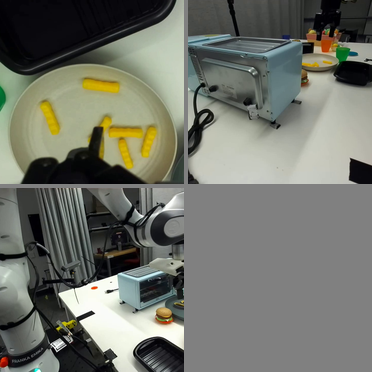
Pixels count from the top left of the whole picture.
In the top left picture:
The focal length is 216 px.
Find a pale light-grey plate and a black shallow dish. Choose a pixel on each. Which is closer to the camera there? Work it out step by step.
Pale light-grey plate: pixel (71, 108), depth ≈ 33.7 cm
Black shallow dish: pixel (62, 29), depth ≈ 29.3 cm
Comparison: 29.3 < 33.7
Closer: black shallow dish
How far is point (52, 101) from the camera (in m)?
0.332
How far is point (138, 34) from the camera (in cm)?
29.5
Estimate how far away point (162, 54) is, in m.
0.303
